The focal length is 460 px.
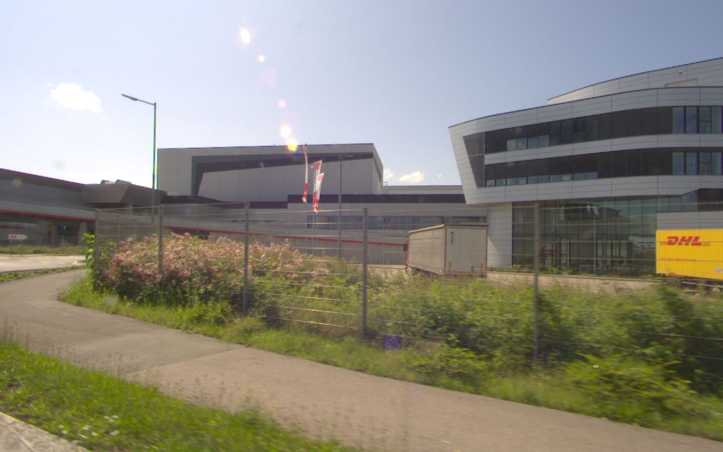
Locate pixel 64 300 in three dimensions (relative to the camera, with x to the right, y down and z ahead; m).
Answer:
(-6.87, 1.65, 10.18)

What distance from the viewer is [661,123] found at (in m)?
48.1

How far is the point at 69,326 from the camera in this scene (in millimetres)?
7441

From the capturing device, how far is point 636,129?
4888 centimetres

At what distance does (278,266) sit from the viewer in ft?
34.4

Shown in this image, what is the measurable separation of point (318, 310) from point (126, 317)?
12.1 ft

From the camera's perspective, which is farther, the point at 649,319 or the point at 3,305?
the point at 3,305

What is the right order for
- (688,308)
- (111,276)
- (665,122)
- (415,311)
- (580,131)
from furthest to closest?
(580,131) → (665,122) → (111,276) → (415,311) → (688,308)

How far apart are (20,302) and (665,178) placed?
178 ft

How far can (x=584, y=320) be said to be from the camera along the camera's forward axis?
636 centimetres

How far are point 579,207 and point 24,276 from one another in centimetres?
1876

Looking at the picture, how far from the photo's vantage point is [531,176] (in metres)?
54.7

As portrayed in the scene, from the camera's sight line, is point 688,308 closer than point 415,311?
Yes

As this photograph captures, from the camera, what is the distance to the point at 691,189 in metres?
47.3

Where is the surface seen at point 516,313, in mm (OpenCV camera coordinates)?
(2244, 1233, 6741)

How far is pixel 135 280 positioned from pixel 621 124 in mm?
52401

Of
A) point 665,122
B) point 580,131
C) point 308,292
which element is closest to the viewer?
point 308,292

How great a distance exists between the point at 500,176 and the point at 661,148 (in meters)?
16.3

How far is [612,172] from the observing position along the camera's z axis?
49.8 m

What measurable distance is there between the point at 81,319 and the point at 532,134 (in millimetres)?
54756

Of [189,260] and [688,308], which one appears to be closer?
[688,308]

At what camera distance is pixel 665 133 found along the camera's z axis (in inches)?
1888

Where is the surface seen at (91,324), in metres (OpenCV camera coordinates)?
(-4.66, 1.63, 7.60)
